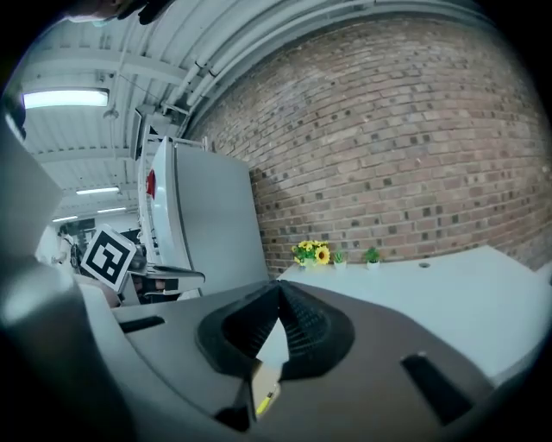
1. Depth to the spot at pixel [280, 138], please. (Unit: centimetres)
76 cm.
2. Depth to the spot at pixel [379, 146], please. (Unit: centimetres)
48 cm.
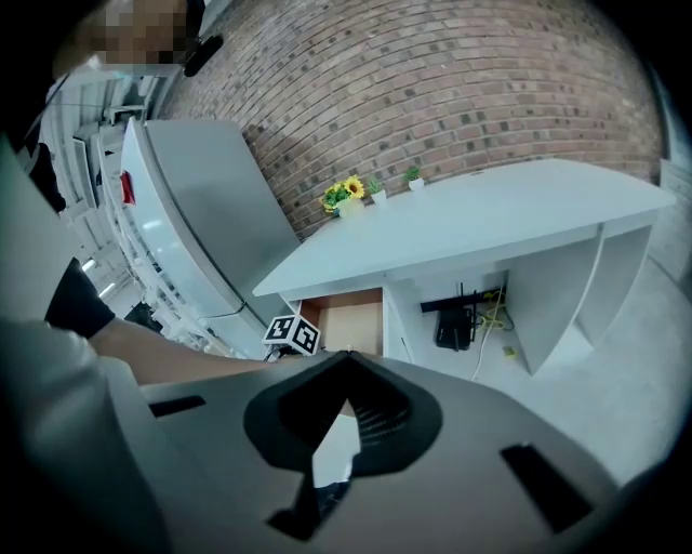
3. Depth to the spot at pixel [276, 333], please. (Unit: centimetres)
28 cm.
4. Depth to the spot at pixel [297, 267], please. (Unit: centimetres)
42 cm.
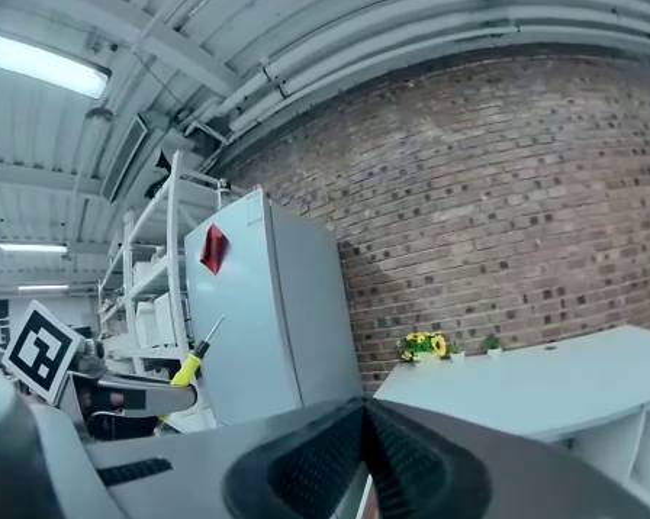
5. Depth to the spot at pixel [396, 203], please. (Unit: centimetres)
108 cm.
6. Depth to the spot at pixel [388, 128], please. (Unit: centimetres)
117 cm.
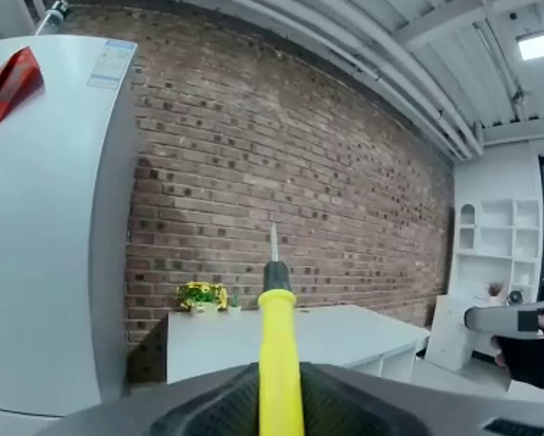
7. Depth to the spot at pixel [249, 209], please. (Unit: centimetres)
112 cm.
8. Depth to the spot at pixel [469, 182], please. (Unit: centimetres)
224 cm.
